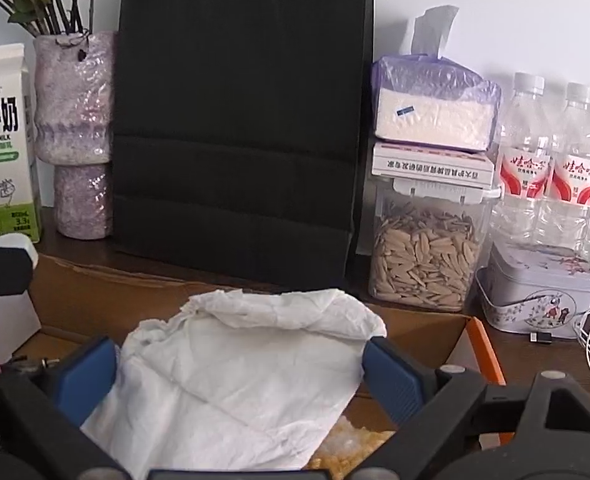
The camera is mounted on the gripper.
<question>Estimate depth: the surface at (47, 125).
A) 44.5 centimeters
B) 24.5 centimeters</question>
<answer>A</answer>
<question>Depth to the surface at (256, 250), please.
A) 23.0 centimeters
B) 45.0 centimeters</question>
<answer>B</answer>
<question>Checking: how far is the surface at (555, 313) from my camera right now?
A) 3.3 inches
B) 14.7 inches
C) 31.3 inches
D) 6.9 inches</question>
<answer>B</answer>
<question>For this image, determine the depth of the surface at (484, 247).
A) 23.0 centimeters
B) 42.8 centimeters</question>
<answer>B</answer>
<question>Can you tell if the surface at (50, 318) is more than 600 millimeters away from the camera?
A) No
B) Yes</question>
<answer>A</answer>
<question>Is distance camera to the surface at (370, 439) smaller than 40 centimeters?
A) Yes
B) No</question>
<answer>A</answer>
